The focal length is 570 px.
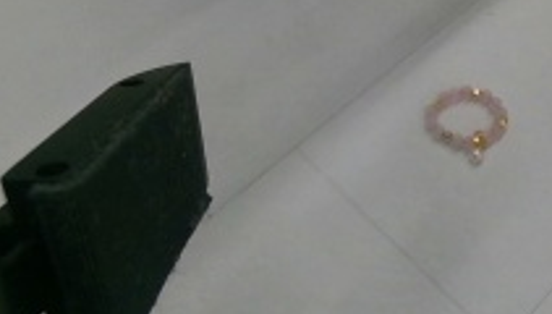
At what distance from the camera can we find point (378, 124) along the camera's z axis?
0.196 meters

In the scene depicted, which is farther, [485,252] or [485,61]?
[485,61]

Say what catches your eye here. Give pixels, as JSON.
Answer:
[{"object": "ring", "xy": [466, 121]}]

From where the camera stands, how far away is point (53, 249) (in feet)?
0.250

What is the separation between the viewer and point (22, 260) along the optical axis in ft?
0.249

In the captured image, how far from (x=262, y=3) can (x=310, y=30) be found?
0.076 ft

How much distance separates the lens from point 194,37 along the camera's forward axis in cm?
22.5

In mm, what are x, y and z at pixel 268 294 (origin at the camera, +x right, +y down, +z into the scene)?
(-2, 41, 175)

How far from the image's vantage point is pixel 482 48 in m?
0.204

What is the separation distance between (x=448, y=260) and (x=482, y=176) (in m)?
0.032

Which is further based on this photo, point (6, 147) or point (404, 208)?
point (6, 147)

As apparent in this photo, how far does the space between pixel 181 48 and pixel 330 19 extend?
0.057 m

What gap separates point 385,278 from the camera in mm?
171

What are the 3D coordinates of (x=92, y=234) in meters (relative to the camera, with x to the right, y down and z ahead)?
(-0.022, 0.010, 0.077)

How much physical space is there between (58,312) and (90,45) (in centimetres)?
16.7

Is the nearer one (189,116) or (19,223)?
(19,223)

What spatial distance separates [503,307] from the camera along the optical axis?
162 mm

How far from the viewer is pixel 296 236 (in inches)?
7.17
